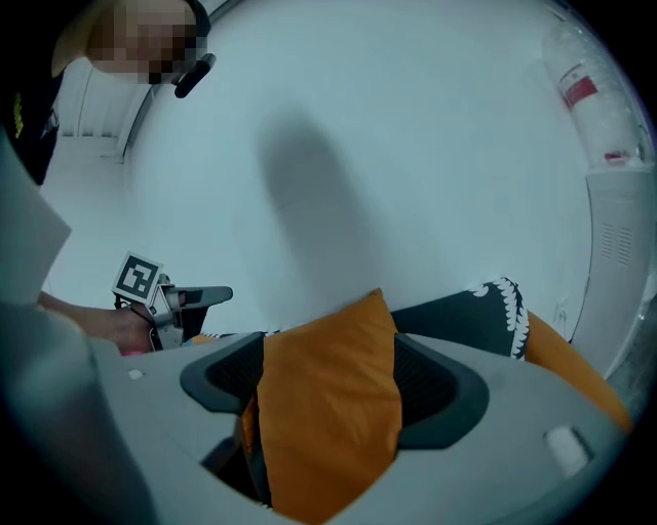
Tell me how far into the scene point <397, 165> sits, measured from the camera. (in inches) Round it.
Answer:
Point <397, 165> sits about 12 inches away.
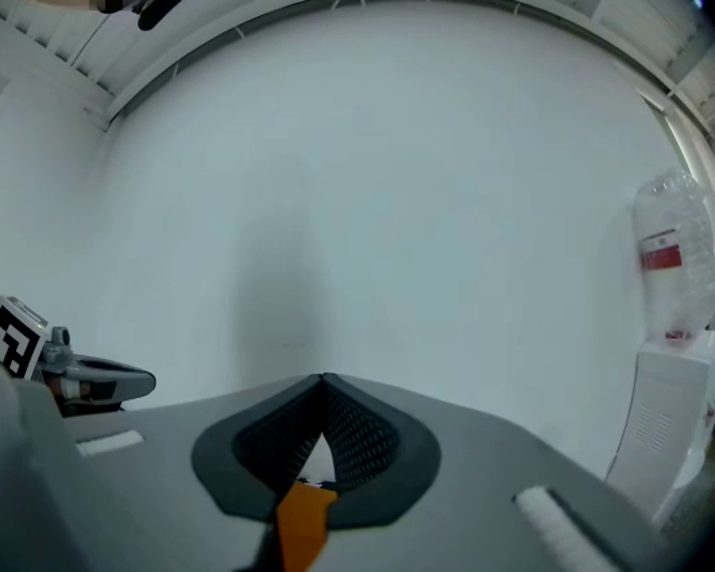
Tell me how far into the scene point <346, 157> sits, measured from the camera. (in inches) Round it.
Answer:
Point <346, 157> sits about 19 inches away.
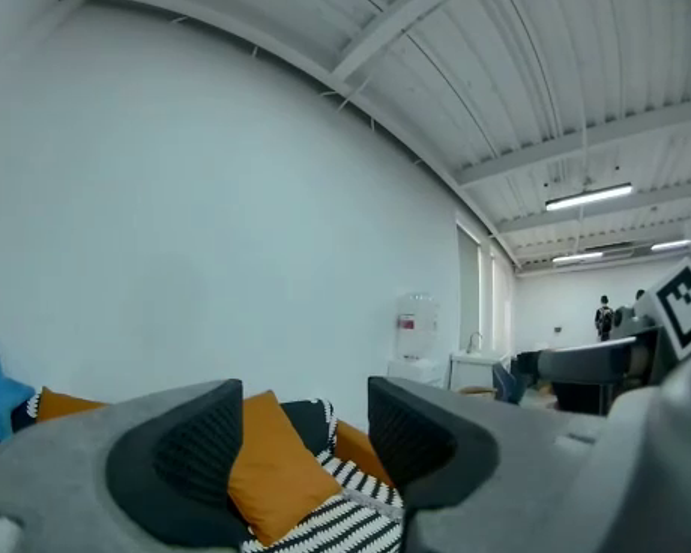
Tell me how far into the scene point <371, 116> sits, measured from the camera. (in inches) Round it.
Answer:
Point <371, 116> sits about 62 inches away.
